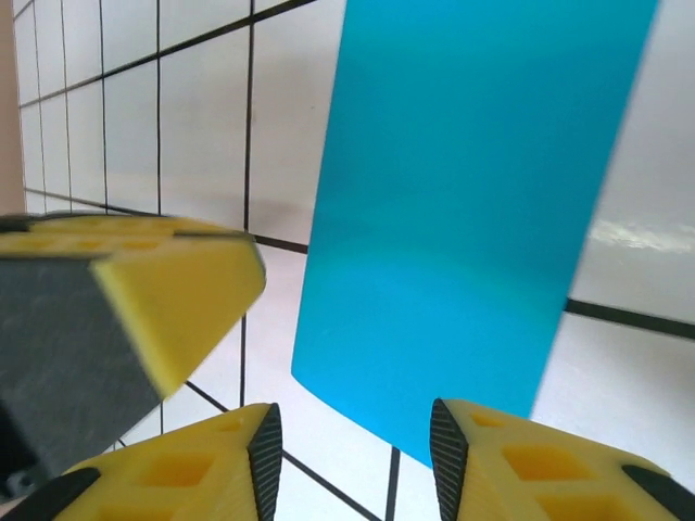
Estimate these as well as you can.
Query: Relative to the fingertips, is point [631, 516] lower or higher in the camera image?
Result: lower
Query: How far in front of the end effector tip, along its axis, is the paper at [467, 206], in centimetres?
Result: 5.6
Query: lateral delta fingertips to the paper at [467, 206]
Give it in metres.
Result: 0.034 to the right
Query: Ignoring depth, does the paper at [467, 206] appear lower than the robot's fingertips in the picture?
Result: no
